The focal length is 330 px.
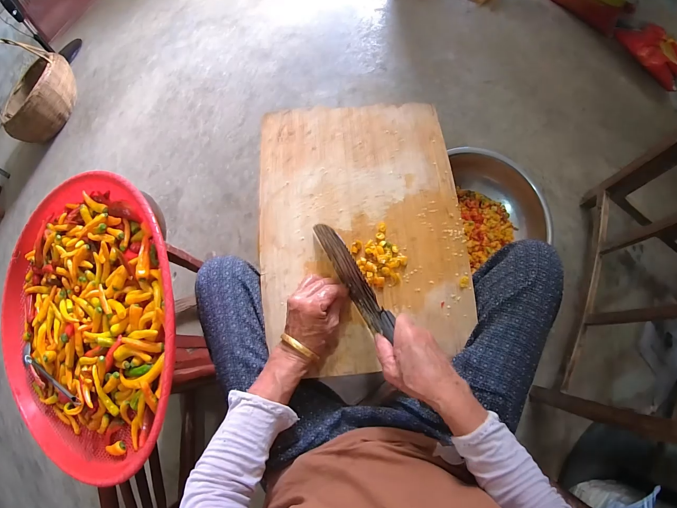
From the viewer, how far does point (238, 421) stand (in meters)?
0.327

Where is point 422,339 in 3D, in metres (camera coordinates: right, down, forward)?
(0.090, 0.093, 0.336)

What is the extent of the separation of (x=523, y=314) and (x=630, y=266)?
812 millimetres

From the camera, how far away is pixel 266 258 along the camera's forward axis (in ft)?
1.561

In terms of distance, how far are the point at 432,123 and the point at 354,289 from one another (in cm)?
32.8

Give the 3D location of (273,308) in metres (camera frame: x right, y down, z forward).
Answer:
(-0.094, 0.078, 0.456)

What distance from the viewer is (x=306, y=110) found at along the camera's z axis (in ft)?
1.774

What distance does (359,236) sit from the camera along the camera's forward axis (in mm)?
475

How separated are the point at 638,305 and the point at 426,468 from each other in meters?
1.012

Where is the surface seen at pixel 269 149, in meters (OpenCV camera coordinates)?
(-0.118, -0.177, 0.523)

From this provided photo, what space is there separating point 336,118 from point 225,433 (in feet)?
1.660

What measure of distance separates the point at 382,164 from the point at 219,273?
0.982 feet

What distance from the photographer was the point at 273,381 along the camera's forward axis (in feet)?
1.199

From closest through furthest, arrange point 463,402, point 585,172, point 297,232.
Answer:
point 463,402
point 297,232
point 585,172

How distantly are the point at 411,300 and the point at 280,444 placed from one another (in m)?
0.277

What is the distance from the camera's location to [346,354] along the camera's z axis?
43.8 centimetres

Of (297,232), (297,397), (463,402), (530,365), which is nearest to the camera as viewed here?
(463,402)

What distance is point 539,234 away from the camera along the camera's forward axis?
2.321 ft

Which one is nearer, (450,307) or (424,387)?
(424,387)

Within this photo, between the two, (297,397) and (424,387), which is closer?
(424,387)

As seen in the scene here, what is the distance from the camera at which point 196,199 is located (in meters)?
0.844

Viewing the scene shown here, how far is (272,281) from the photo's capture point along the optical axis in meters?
0.467
